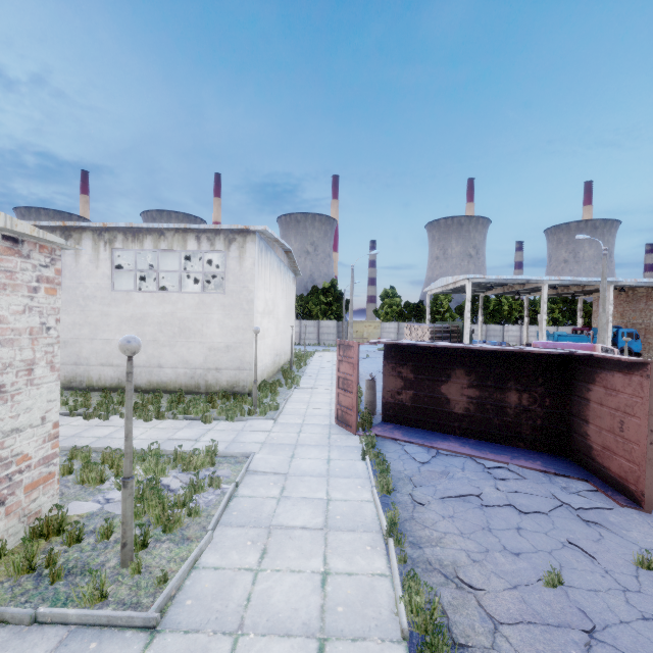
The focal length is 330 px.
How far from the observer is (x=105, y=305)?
15.9 m

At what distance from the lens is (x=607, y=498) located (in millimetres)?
7152

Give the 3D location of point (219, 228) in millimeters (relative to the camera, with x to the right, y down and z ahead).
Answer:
(-4983, -4601, 15258)

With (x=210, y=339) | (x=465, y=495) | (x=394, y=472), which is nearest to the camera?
(x=465, y=495)

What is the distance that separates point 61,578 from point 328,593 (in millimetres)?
3811

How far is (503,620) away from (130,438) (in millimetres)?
5637

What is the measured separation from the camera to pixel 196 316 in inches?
621

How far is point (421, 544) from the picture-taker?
18.3 ft

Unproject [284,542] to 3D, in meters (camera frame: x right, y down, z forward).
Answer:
(-0.72, 3.66, 5.54)

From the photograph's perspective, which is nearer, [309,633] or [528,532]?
[309,633]

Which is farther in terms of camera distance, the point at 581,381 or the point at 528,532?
the point at 581,381

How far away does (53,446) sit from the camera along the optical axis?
595 centimetres

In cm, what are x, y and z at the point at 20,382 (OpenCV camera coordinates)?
(-496, 90, 530)

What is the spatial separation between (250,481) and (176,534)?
2.10 metres

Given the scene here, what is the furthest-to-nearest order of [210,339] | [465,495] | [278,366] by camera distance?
1. [278,366]
2. [210,339]
3. [465,495]

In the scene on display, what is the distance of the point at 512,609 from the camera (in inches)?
170

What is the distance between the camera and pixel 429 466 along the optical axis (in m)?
8.59

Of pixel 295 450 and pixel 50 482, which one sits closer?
pixel 50 482

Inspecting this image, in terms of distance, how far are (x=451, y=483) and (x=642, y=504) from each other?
363 cm

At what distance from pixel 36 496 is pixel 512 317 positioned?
67.5 m

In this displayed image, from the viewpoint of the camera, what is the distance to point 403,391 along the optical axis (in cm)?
1154

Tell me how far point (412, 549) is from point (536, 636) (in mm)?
1843

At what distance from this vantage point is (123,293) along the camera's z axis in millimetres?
15828
